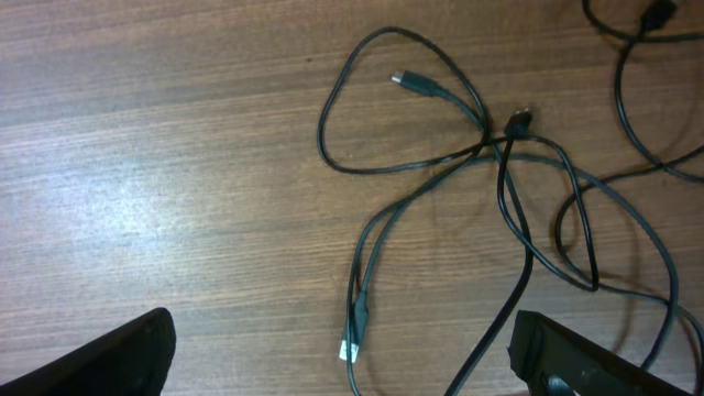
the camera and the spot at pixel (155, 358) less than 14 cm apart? Yes
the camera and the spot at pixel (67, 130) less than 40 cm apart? Yes
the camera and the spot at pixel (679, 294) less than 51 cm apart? Yes
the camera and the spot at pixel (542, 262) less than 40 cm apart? Yes
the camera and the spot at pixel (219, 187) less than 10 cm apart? No
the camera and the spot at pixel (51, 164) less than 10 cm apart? No
